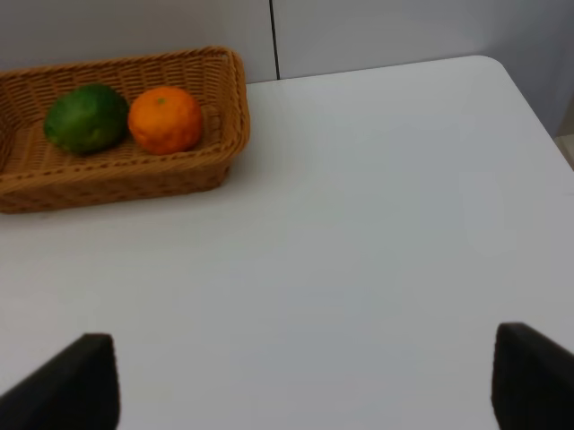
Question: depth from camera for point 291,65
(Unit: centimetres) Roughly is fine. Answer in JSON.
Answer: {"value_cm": 68}

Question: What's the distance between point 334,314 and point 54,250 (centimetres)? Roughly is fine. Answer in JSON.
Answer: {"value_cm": 27}

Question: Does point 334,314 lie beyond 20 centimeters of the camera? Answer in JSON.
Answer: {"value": true}

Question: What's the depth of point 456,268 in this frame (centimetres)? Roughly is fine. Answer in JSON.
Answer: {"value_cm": 46}

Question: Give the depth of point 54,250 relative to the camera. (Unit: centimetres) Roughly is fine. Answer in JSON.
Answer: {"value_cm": 52}

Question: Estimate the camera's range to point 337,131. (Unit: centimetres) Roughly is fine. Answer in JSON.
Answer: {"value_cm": 61}

